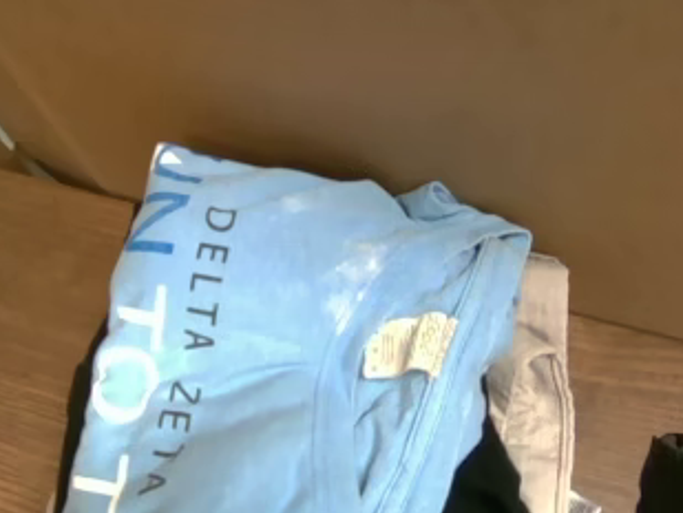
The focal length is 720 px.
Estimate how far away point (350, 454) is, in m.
0.311
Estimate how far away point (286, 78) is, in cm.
34.7
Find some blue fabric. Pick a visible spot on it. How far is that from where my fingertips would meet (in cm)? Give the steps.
Where the fingertips would meet: pixel (294, 459), depth ≈ 9.5 cm
Blue fabric: pixel (268, 461), depth ≈ 30.3 cm
Ahead = object depth − fingertip depth = 30.3 − 9.5 = 20.8 cm
Right of the fingertips ≈ -1.3 cm
Down from the fingertips ≈ 7.4 cm
Total distance = √(ahead² + right² + down²) = √(20.8² + (-1.3)² + 7.4²) = 22.1 cm
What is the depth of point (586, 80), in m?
0.286
